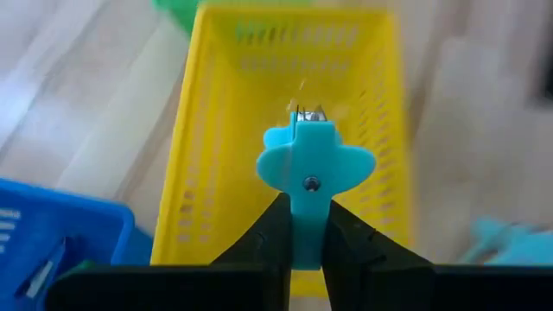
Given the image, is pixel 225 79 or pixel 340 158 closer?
pixel 340 158

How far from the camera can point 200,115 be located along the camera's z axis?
0.490ft

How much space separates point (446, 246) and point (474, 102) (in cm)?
10.5

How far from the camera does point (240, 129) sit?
0.193 metres

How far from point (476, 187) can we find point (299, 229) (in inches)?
6.25

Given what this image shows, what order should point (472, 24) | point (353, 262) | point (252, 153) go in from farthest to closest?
point (472, 24)
point (252, 153)
point (353, 262)

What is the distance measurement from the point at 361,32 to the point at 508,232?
6.03 inches

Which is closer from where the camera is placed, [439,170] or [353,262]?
[353,262]

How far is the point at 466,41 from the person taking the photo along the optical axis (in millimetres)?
213

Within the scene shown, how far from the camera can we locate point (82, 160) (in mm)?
197

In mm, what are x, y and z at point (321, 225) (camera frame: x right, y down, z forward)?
(13, 20, 83)

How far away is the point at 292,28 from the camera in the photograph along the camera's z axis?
15.9cm

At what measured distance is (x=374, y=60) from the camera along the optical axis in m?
0.163

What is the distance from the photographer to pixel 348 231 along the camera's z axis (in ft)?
0.245

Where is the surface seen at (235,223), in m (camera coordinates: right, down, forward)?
(-0.027, 0.041, 0.176)

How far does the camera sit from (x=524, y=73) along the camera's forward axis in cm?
20.4

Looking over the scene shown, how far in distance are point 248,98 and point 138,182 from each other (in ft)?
0.313

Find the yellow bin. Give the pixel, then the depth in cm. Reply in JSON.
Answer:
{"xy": [217, 130], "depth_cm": 16.9}

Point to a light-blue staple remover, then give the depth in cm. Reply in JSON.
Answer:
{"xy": [313, 160], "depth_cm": 7.8}
